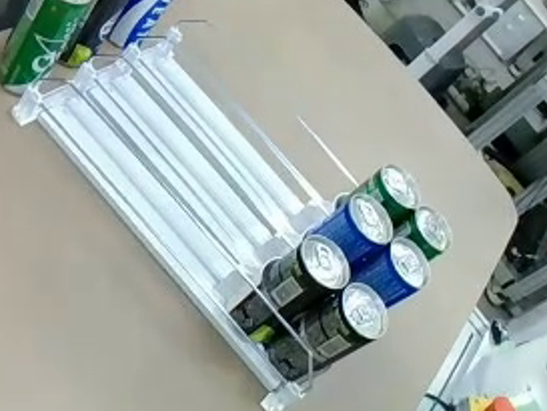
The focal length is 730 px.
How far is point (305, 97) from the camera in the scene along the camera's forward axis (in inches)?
37.93

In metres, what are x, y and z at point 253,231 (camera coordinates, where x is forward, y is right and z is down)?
(0.757, -0.020, 0.027)

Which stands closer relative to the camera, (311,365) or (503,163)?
(311,365)

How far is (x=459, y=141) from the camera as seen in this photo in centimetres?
119.1

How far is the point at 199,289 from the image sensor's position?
2.195 ft

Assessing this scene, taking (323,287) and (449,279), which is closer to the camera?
(323,287)

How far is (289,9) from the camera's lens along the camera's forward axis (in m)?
1.077

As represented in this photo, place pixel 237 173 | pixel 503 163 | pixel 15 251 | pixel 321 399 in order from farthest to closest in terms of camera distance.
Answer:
pixel 503 163 → pixel 237 173 → pixel 321 399 → pixel 15 251

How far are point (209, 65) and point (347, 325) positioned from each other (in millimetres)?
412

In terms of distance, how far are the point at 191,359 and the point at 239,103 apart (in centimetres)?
35.5

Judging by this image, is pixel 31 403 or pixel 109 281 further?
pixel 109 281

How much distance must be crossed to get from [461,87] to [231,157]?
2760mm

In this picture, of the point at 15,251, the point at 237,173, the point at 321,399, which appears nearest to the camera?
the point at 15,251

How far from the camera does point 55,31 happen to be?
0.621 m

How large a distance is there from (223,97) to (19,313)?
40.2cm

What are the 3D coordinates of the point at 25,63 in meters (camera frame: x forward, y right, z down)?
(0.642, -0.227, -0.137)

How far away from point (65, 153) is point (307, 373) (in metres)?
0.307

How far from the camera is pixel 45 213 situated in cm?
62.2

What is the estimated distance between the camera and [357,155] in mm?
969

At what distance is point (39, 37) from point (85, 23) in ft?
0.247

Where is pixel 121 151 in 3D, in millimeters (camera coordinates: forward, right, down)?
(705, -148, -55)

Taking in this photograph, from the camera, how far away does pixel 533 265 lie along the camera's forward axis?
9.105ft

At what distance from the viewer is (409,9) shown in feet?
11.865
